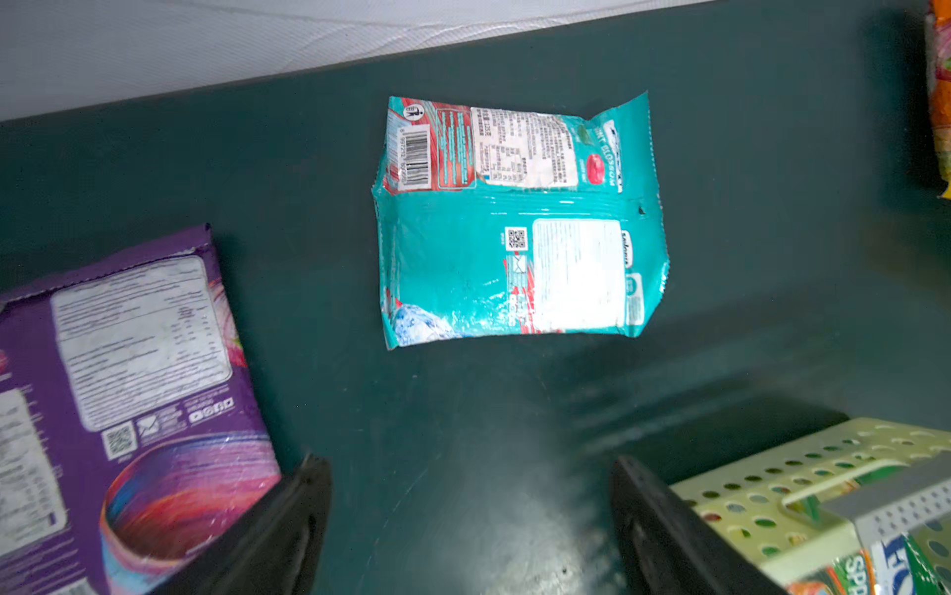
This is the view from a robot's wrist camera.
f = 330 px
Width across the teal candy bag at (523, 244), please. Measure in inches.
6.6 inches

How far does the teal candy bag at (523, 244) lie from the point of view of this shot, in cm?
18.3 centimetres

